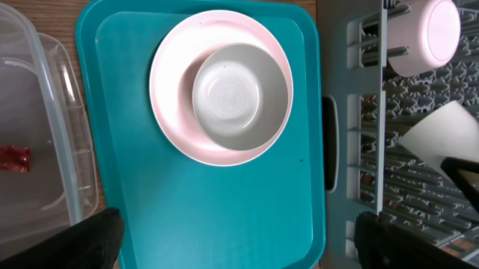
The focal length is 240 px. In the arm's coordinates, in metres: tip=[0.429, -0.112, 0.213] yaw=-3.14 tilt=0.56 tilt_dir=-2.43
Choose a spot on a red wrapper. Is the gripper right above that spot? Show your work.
Red wrapper: pixel (13, 154)
Where the gripper would land: (162, 145)
Error right in the image ≈ -0.133 m
Error up in the image ≈ 0.001 m
Image right, in the arm's axes = (cos(yaw), sin(yaw)) = (cos(-3.14), sin(-3.14)) = (-1.000, -0.002)
Image up, in the arm's axes = (-sin(yaw), cos(yaw)) = (0.002, -1.000)
Move = error right × image right + error up × image up = -0.133 × (-1.000, -0.002) + 0.001 × (0.002, -1.000) = (0.133, -0.001) m
New position = tip + move = (0.429, -0.112) + (0.133, -0.001) = (0.562, -0.113) m
Distance to move = √(0.133² + (-0.001)²) = 0.133 m
Lined up (within 0.02 m)? 0.133 ≥ 0.02, so no
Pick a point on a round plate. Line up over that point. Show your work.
Round plate: pixel (213, 29)
Where the gripper would land: (162, 145)
Error right in the image ≈ 0.060 m
Error up in the image ≈ 0.140 m
Image right, in the arm's axes = (cos(yaw), sin(yaw)) = (cos(-3.14), sin(-3.14)) = (-1.000, -0.002)
Image up, in the arm's axes = (-sin(yaw), cos(yaw)) = (0.002, -1.000)
Move = error right × image right + error up × image up = 0.060 × (-1.000, -0.002) + 0.140 × (0.002, -1.000) = (-0.060, -0.140) m
New position = tip + move = (0.429, -0.112) + (-0.060, -0.140) = (0.369, -0.252) m
Distance to move = √((-0.060)² + (-0.140)²) = 0.152 m
Lined up before the move (within 0.02 m)? 0.152 ≥ 0.02, so no
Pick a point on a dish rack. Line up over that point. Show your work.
Dish rack: pixel (376, 101)
Where the gripper would land: (162, 145)
Error right in the image ≈ 0.251 m
Error up in the image ≈ 0.056 m
Image right, in the arm's axes = (cos(yaw), sin(yaw)) = (cos(-3.14), sin(-3.14)) = (-1.000, -0.002)
Image up, in the arm's axes = (-sin(yaw), cos(yaw)) = (0.002, -1.000)
Move = error right × image right + error up × image up = 0.251 × (-1.000, -0.002) + 0.056 × (0.002, -1.000) = (-0.251, -0.057) m
New position = tip + move = (0.429, -0.112) + (-0.251, -0.057) = (0.178, -0.169) m
Distance to move = √((-0.251)² + (-0.057)²) = 0.257 m
Lined up before the move (within 0.02 m)? 0.257 ≥ 0.02, so no
